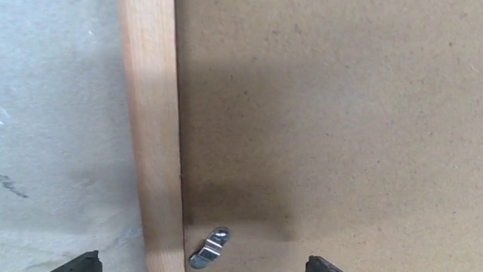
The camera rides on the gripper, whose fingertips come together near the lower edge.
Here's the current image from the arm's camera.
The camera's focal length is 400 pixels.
Prompt: In the direction the gripper is pointing, how far off is the small metal clip at (217, 239)? Roughly is fine. Answer in a sentence.
Response: The forward offset of the small metal clip at (217, 239) from the gripper's fingertips along the approach axis is 17 mm.

Prompt: What side-to-side motion aligns the claw with the small metal clip at (217, 239)? Roughly is fine. Answer in a sentence.
Response: The horizontal offset in the image from the tool tip to the small metal clip at (217, 239) is 5 mm right.

